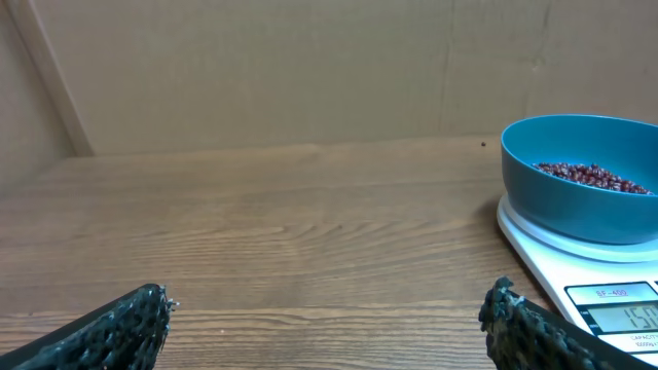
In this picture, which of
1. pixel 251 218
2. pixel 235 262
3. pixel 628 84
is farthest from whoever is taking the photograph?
pixel 628 84

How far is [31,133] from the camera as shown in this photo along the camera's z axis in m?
0.571

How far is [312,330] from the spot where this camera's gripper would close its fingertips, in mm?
198

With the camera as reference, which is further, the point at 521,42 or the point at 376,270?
the point at 521,42

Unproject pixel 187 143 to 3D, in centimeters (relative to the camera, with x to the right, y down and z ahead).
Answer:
(-26.7, -8.0, 62.2)

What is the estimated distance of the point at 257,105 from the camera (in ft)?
1.916

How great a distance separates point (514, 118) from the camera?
586 millimetres

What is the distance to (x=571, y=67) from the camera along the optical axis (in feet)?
1.774

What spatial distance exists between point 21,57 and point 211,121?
12.37 inches

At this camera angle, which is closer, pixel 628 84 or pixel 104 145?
pixel 628 84

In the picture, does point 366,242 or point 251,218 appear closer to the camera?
point 366,242

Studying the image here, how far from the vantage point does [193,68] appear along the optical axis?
0.553 metres

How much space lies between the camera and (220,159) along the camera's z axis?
23.01 inches

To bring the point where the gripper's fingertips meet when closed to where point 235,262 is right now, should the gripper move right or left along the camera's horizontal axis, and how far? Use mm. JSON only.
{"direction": "left", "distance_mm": 99}

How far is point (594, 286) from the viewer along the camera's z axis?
26.5cm

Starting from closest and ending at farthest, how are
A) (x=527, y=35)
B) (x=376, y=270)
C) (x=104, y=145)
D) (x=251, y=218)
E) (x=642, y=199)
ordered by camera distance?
(x=642, y=199) → (x=376, y=270) → (x=251, y=218) → (x=527, y=35) → (x=104, y=145)

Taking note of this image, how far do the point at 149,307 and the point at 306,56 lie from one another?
514 mm

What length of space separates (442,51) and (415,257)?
0.359m

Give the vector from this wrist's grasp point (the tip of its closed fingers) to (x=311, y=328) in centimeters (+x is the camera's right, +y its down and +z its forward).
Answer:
(-1.5, 8.4, 18.1)

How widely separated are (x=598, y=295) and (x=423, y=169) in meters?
0.272

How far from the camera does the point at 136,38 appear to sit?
0.530 metres

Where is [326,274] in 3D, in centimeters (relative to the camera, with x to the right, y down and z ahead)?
(-0.4, 8.7, 32.7)

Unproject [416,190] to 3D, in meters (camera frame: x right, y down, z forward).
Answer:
(0.115, 0.006, 0.447)

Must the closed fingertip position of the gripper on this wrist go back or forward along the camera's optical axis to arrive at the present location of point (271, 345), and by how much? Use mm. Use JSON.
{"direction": "forward", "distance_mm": 170}

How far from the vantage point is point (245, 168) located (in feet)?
1.797

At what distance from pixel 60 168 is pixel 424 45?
2.229ft

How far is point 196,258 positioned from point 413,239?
0.237m
